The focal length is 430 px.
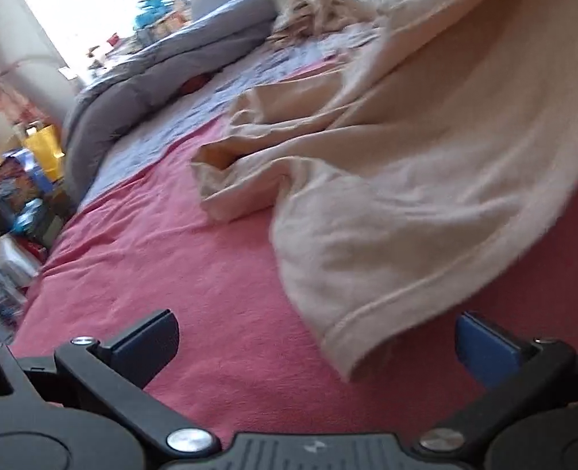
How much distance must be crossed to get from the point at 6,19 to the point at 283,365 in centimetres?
289.5

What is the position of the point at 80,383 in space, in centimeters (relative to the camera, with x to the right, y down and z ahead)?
(-4.4, 3.1, 7.8)

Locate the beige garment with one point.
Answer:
(420, 185)

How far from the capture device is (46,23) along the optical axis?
2152mm

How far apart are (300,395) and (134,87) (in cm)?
107.2

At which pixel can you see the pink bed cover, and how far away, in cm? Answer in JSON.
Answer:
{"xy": [179, 277], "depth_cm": 29.6}

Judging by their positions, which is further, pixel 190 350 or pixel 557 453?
pixel 190 350

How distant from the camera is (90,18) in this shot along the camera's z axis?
2458 mm

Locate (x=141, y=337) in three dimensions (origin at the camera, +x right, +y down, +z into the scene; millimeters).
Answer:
(-42, 29, 115)

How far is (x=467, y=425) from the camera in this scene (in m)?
0.063

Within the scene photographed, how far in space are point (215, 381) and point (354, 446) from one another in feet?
0.487

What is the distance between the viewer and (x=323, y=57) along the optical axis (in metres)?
0.644

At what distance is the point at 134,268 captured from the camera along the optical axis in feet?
1.163

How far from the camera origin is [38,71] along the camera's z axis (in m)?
2.256

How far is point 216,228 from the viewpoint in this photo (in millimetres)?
328

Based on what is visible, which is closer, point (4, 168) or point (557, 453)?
point (557, 453)

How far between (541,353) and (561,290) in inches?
3.76

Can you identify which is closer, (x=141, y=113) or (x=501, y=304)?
(x=501, y=304)

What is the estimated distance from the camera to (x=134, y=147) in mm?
903
